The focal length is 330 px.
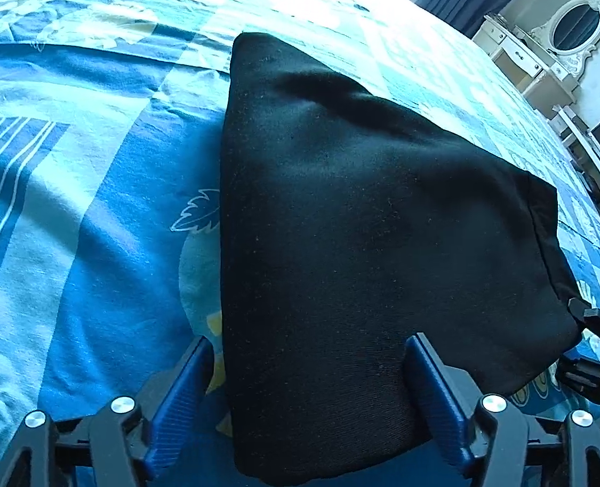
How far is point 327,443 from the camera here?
0.079m

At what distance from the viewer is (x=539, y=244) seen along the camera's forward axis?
21.4 cm

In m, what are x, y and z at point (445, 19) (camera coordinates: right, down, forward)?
(1.312, -2.080, 2.284)

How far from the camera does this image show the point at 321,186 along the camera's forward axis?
0.128 meters

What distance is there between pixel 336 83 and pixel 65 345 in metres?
0.191

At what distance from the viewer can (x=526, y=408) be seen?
0.177 metres

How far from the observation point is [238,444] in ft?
0.261

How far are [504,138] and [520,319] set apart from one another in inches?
18.23

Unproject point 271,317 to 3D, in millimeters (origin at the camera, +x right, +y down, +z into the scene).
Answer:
(-8, 22, 96)

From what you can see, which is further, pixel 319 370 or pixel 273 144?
pixel 273 144

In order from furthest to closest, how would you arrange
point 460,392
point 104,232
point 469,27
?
point 469,27, point 104,232, point 460,392

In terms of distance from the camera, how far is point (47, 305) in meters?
0.106

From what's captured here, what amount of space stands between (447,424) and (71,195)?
17.8cm

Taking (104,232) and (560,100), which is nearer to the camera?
(104,232)

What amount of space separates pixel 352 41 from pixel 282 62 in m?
0.317

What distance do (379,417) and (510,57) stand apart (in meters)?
2.849

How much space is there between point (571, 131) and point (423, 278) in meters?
2.286

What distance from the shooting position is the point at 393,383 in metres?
0.097

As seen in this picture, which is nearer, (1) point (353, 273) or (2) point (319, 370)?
(2) point (319, 370)

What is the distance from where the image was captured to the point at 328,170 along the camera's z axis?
0.444 ft

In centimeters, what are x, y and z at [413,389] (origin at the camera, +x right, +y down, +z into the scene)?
(3.7, 4.7, 9.4)

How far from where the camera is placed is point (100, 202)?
5.43 inches

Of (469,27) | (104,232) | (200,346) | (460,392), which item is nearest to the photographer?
(460,392)
